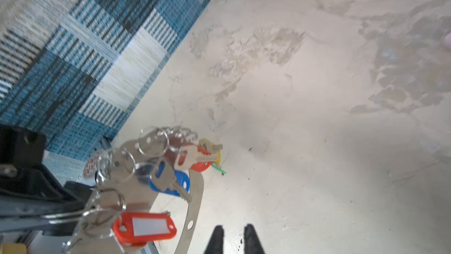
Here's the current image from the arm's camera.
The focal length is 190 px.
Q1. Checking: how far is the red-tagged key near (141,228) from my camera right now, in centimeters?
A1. Its depth is about 12.9 cm.

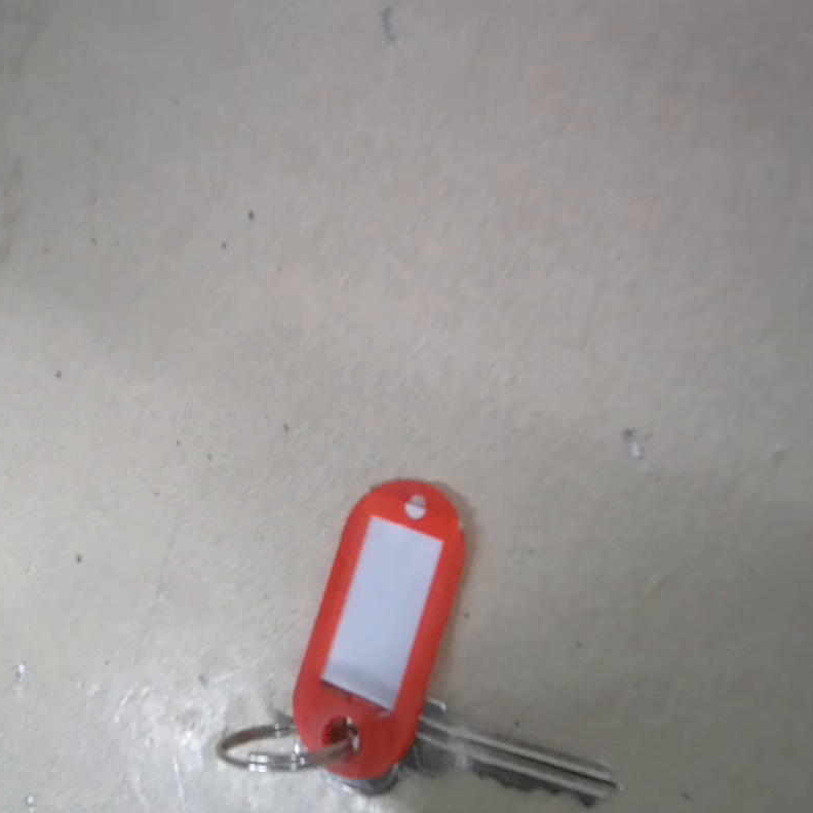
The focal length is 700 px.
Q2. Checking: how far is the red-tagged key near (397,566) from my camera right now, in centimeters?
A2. Its depth is about 11.9 cm.

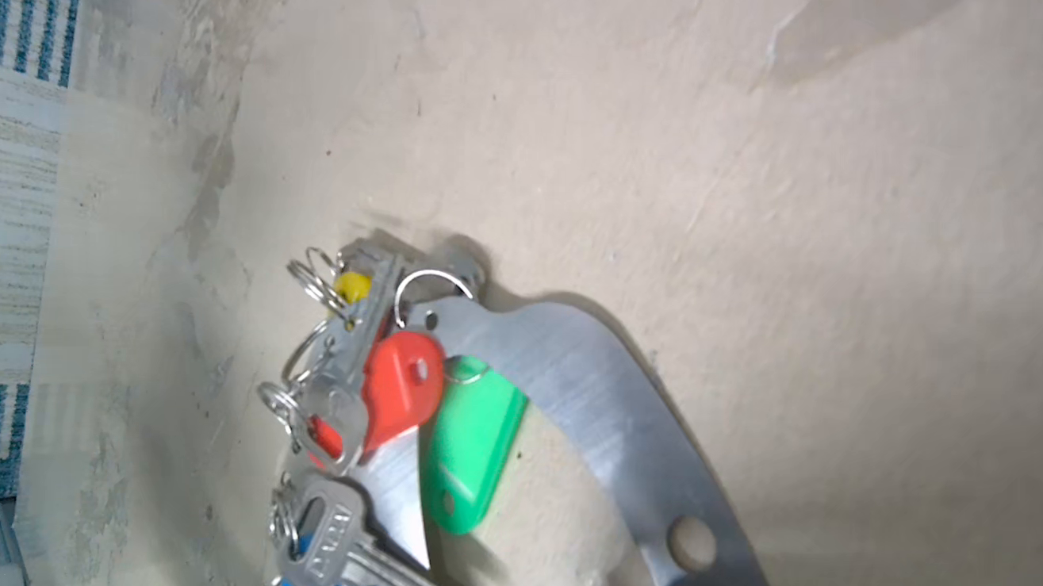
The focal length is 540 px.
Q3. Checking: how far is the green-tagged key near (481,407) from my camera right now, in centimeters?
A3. Its depth is about 12.3 cm.

